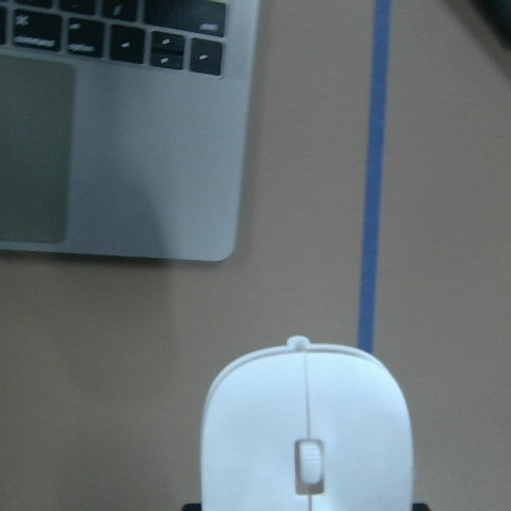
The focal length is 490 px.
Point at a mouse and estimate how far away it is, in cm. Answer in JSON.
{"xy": [307, 431], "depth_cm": 12.9}
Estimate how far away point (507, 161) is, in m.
0.308
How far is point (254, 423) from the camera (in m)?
0.130
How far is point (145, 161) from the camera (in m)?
0.251
